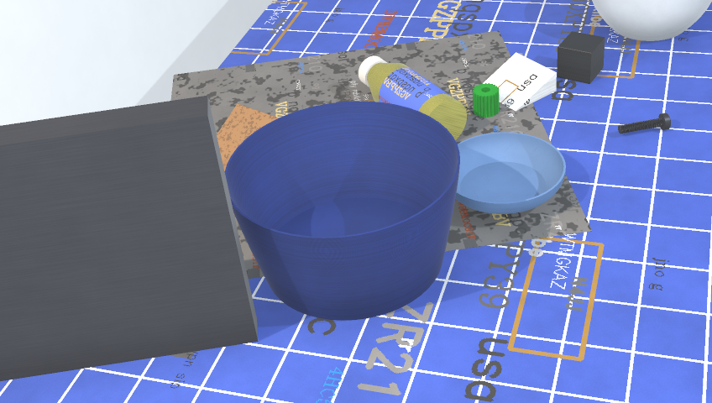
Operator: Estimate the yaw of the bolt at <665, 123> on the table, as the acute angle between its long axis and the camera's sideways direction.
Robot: 9 degrees.
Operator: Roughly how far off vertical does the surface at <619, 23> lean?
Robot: 30 degrees.
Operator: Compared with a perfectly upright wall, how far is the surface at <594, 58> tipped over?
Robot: 0 degrees.
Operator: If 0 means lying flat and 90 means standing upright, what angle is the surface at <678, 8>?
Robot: 79 degrees.
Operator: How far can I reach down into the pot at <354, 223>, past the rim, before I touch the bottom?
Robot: 9 centimetres.
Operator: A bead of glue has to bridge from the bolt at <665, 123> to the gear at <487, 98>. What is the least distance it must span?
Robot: 11 centimetres.
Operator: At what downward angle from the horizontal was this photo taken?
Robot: 37 degrees.
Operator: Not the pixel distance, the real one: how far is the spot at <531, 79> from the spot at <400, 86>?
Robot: 14 centimetres.
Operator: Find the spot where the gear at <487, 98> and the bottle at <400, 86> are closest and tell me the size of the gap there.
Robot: 3 centimetres.
